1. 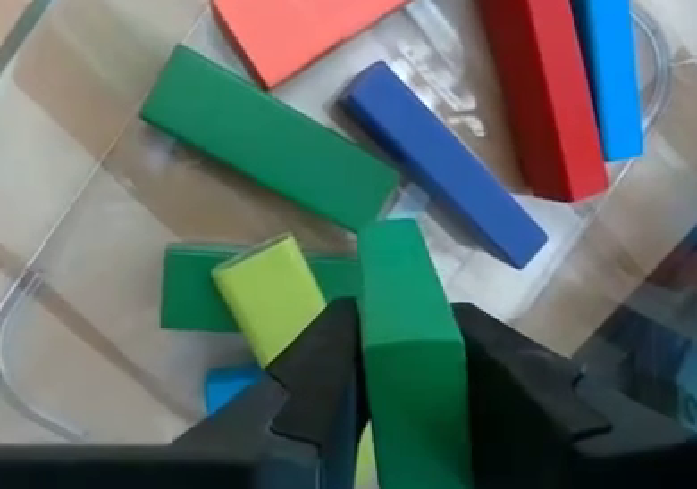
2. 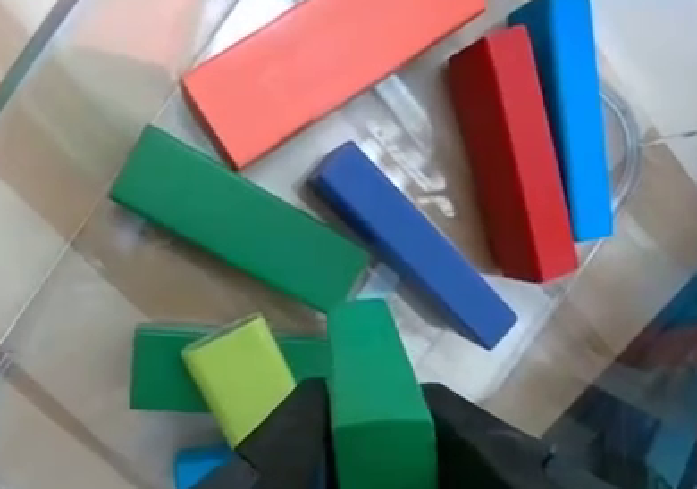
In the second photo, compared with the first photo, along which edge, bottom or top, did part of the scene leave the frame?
bottom

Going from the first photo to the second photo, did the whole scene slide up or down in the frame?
down

